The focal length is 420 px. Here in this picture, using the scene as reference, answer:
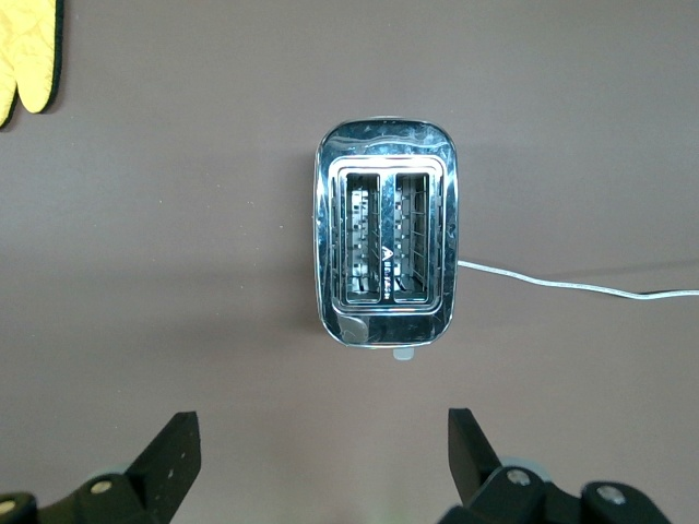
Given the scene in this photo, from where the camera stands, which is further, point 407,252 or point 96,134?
point 96,134

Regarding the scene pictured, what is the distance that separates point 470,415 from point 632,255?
637 mm

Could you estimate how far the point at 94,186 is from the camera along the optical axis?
0.618 m

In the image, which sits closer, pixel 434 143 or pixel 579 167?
pixel 434 143

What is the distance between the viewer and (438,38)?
0.596m

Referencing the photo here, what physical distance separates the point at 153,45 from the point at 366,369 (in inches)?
22.41

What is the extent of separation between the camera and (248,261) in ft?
2.091

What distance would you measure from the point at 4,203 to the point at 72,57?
236 millimetres

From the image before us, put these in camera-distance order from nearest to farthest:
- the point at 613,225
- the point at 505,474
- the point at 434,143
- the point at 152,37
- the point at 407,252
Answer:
the point at 505,474, the point at 434,143, the point at 407,252, the point at 152,37, the point at 613,225

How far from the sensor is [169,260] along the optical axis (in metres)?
0.635

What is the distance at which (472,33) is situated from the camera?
23.44 inches

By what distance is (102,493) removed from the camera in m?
0.101

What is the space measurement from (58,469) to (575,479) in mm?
847

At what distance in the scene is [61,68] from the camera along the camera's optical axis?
0.596m

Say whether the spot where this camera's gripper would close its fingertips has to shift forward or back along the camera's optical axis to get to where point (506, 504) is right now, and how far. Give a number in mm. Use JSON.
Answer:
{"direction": "back", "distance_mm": 69}

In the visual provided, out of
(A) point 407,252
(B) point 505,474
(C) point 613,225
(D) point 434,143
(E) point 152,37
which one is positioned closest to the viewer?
(B) point 505,474

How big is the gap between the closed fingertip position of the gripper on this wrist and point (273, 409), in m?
0.548

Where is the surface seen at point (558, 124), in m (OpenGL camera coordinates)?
(0.302, 0.203, -0.614)

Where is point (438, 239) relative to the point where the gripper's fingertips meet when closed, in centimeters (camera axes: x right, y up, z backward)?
(10.4, 8.6, -29.2)

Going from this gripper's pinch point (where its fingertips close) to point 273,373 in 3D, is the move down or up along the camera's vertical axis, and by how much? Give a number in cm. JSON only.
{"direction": "down", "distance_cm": 11.3}

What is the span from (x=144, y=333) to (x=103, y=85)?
369 millimetres

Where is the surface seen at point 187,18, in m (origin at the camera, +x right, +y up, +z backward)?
(-0.232, 0.346, -0.590)

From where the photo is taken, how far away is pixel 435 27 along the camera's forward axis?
1.948ft

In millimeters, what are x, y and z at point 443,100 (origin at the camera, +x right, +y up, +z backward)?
(132, 235, -608)

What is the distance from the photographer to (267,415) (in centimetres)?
67.2

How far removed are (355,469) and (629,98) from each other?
0.706m
